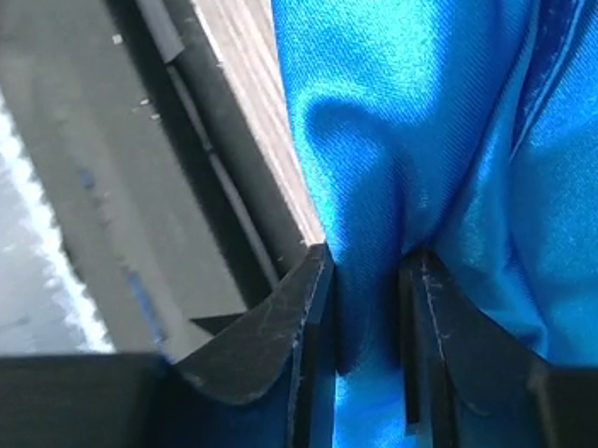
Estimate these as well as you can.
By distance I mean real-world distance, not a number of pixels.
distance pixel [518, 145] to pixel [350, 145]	3.2 centimeters
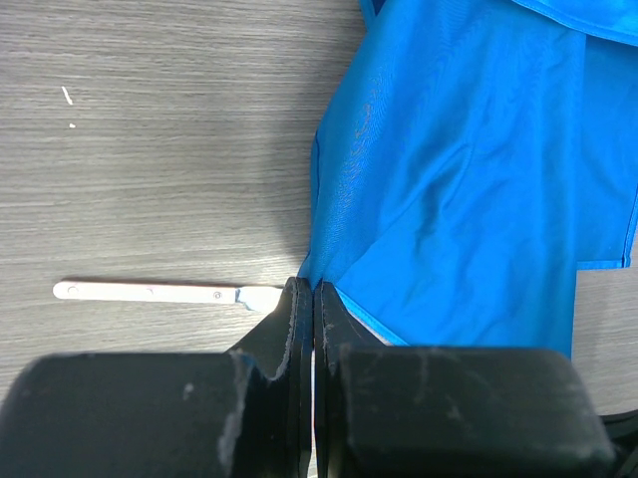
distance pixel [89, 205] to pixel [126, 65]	9.2 centimeters
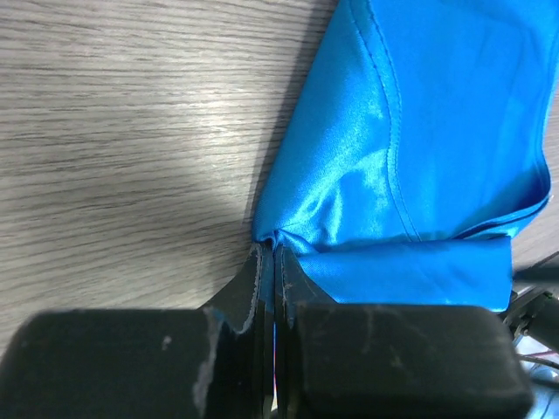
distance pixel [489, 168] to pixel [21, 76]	25.6 centimeters
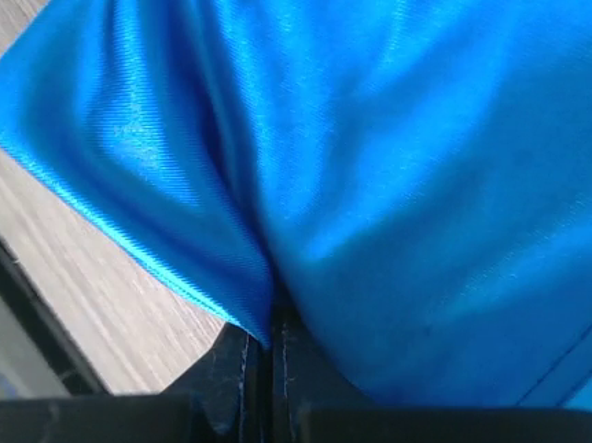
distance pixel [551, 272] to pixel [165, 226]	7.8 centimeters
